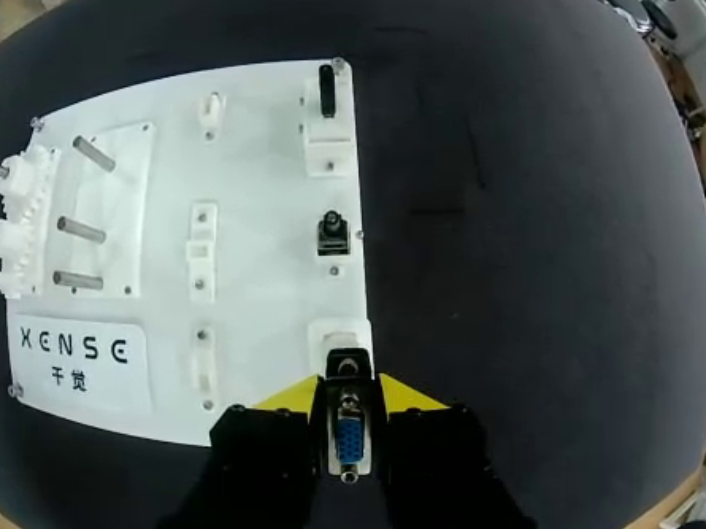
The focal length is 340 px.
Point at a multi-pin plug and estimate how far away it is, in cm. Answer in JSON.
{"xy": [348, 442], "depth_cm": 9.3}
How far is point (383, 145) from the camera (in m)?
0.211
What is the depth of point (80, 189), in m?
0.172
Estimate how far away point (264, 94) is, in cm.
20.0
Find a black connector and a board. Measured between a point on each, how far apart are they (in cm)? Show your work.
Black connector: at (332, 231), depth ≈ 16.8 cm
Board: at (257, 204), depth ≈ 18.9 cm
Offset in the image plane ≈ 5.0 cm
Depth offset = 18.9 − 16.8 = 2.1 cm
Distance = √(offset in the image plane² + depth offset²) = √(5.0² + 2.1²) = 5.4 cm
